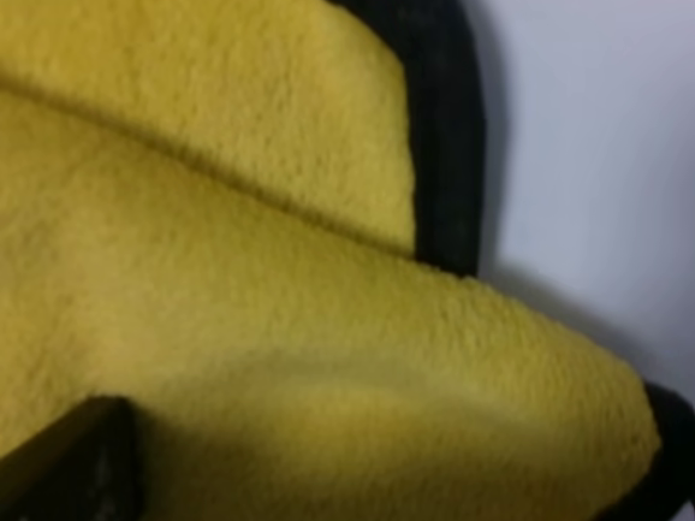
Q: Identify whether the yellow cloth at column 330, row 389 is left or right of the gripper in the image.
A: left
